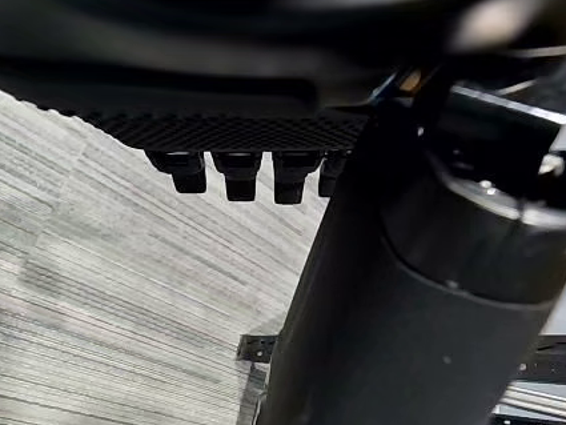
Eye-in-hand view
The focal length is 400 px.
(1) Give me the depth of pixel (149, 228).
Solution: 63.8 centimeters
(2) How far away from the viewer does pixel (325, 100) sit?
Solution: 6.8 centimeters
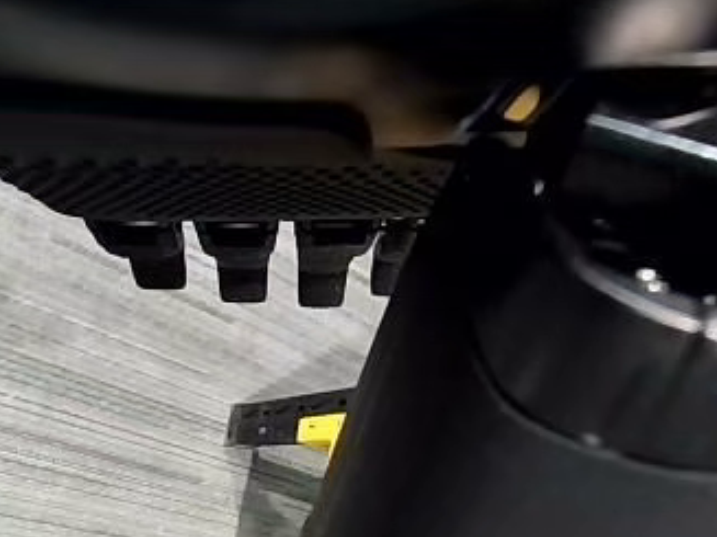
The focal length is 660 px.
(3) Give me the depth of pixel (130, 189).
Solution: 9.1 centimeters
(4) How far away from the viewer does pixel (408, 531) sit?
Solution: 7.3 centimeters
